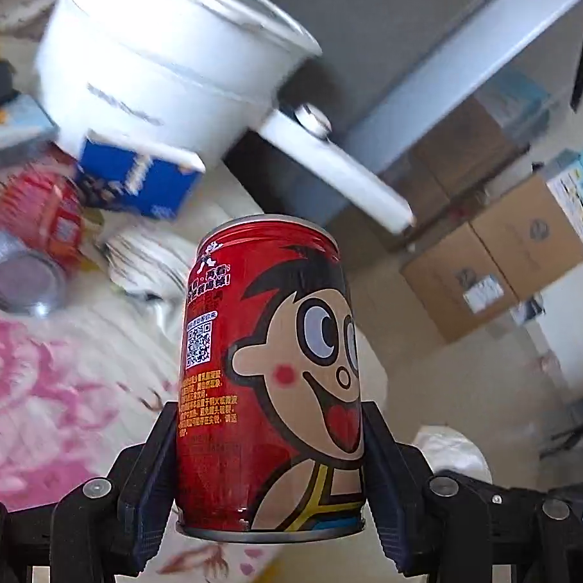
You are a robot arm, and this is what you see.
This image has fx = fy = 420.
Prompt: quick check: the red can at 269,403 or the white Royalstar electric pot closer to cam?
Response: The red can.

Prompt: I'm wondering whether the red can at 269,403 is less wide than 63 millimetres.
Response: Yes.

